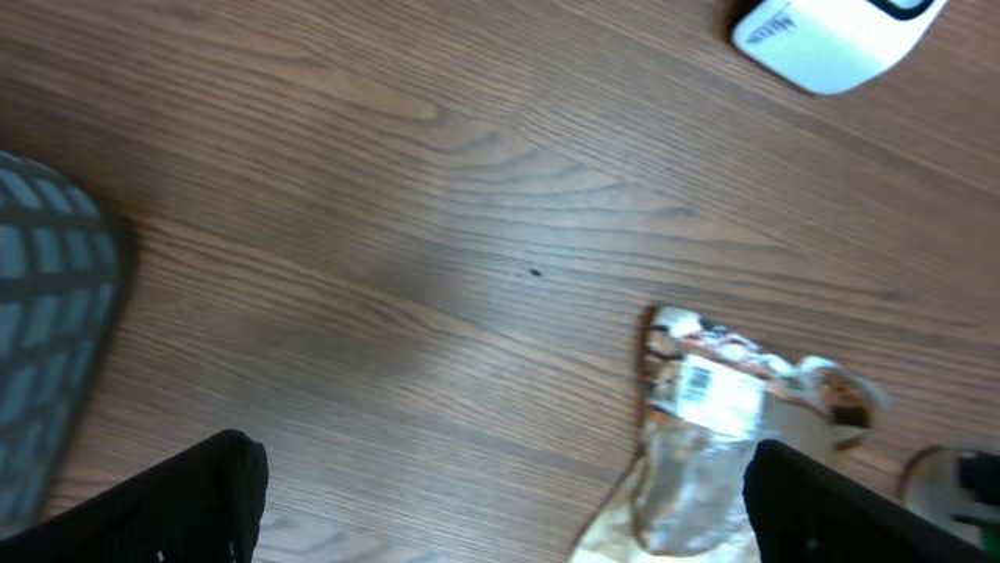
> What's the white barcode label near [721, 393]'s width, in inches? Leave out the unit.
1.8
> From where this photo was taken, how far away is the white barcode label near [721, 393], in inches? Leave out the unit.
14.5
